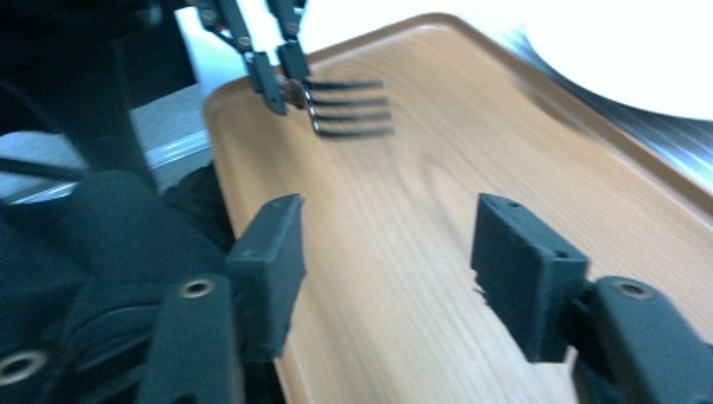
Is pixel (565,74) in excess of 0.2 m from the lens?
yes

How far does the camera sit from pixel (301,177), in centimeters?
Looks like 27.4 cm.

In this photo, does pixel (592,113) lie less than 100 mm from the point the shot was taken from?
no

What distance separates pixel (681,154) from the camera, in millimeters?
Somewhere near 246 mm.

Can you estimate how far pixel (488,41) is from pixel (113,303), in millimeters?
Roughly 351 mm in a straight line.

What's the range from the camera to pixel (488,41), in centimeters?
Its depth is about 33.6 cm.

